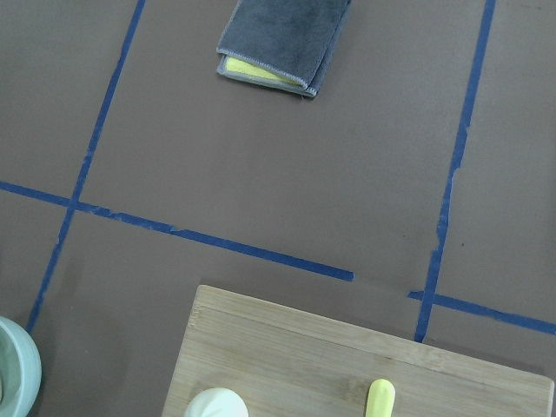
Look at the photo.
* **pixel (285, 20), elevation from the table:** 15 millimeters.
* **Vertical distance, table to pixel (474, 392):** 16 millimeters.
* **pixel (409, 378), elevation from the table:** 16 millimeters.
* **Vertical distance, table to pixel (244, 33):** 15 millimeters.
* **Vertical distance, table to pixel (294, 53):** 16 millimeters.
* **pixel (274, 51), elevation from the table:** 16 millimeters.
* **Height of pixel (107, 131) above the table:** 0 millimeters.
